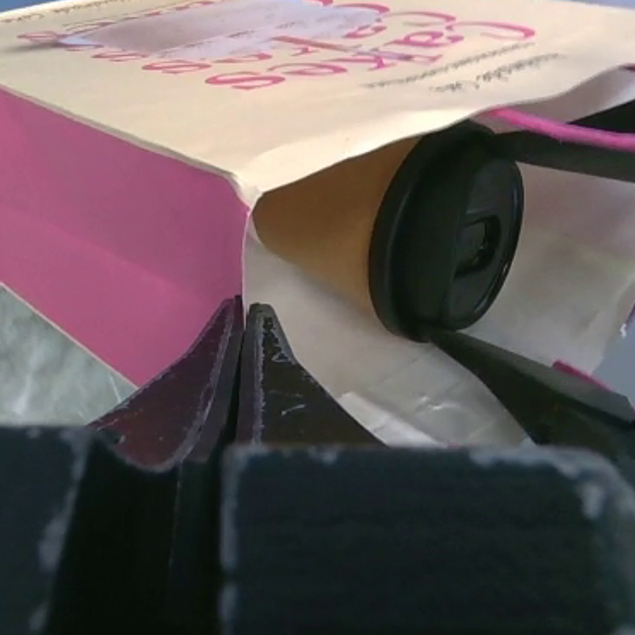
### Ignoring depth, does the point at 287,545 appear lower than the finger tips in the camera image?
Yes.

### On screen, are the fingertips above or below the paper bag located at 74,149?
Below.

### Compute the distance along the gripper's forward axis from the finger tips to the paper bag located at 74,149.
Approximately 4.8 cm.

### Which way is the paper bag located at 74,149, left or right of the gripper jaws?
Left.

